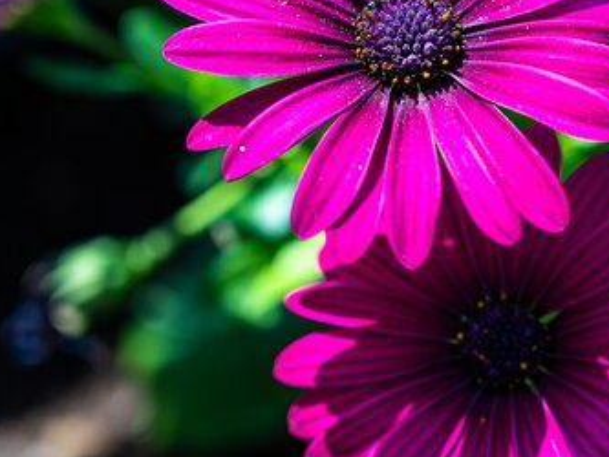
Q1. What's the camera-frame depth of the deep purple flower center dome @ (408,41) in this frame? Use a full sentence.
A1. The camera is 9.0 inches from the deep purple flower center dome @ (408,41).

